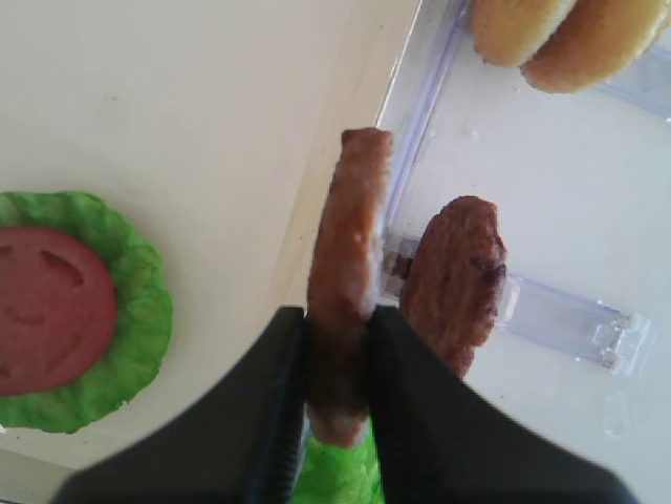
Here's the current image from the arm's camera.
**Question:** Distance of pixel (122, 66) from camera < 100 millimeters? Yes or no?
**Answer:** no

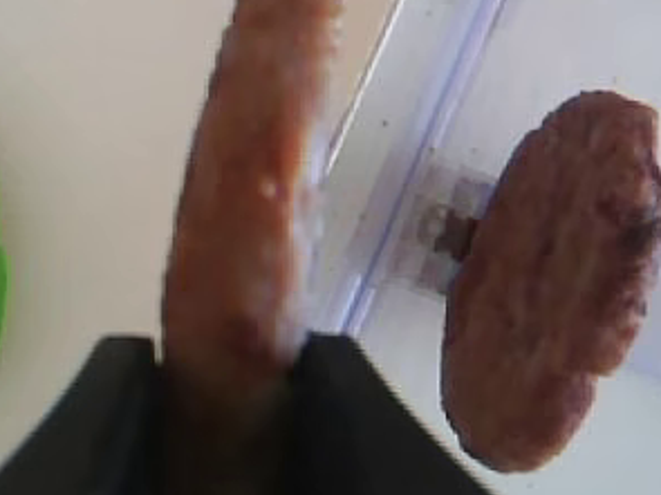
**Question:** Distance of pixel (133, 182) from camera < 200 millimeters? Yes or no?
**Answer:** no

